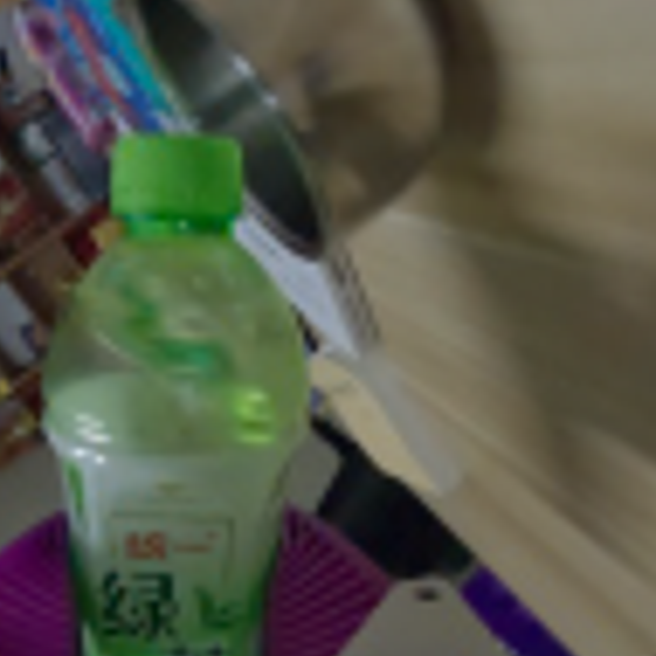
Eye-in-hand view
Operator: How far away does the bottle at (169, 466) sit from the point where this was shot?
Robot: 96 millimetres.
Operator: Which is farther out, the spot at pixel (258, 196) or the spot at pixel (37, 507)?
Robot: The spot at pixel (37, 507).
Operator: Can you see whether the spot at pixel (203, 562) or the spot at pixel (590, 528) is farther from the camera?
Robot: The spot at pixel (590, 528).
